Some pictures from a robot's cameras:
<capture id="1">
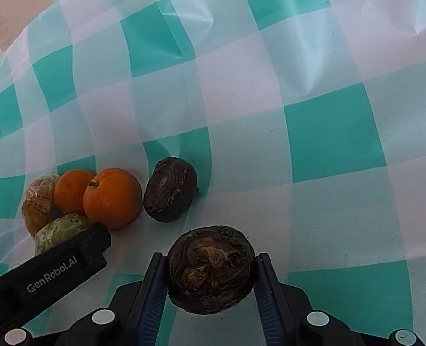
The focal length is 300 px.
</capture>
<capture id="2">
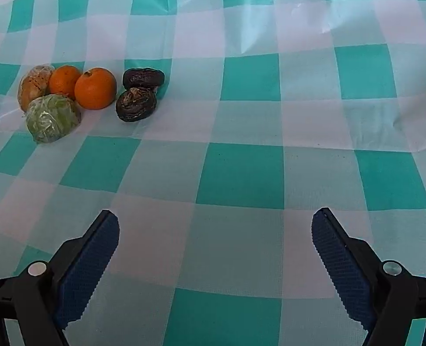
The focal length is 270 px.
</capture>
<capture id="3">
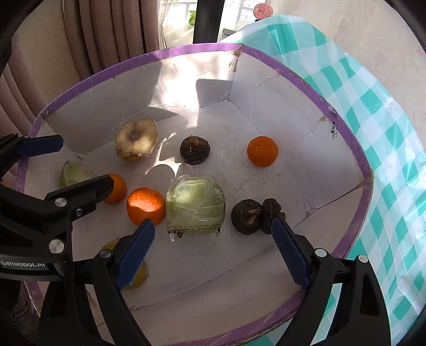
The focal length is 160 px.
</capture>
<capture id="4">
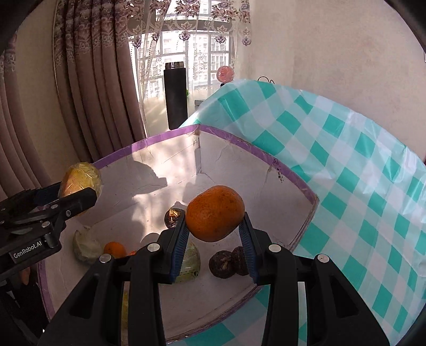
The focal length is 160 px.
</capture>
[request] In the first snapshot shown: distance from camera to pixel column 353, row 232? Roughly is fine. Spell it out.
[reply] Thirteen centimetres.
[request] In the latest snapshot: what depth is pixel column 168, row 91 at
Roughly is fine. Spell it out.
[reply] Forty-four centimetres.
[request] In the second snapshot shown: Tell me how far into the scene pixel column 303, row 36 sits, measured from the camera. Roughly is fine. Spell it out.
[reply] Twenty-four centimetres.
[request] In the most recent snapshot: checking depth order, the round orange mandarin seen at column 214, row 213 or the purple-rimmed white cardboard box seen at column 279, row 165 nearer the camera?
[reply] The round orange mandarin.
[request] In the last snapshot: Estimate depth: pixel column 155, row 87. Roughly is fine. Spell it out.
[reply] Ninety-three centimetres.
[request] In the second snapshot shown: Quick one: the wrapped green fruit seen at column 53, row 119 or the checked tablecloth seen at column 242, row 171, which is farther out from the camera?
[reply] The wrapped green fruit.
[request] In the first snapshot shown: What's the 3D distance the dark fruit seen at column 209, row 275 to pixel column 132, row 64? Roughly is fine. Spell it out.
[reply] Nineteen centimetres.
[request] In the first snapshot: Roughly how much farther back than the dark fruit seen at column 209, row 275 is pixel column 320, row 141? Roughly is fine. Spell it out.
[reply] Seven centimetres.
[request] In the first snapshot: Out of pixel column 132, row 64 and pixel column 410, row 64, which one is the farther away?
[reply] Pixel column 132, row 64.
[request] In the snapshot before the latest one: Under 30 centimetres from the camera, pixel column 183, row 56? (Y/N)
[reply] Y.
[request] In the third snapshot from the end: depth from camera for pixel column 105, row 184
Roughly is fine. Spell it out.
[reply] Nineteen centimetres.
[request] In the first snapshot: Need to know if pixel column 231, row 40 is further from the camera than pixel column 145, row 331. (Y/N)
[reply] Y.
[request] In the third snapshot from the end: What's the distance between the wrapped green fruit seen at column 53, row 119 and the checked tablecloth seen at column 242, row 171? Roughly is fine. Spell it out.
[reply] Eighteen centimetres.
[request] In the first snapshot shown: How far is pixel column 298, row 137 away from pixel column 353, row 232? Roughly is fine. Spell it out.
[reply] Seven centimetres.
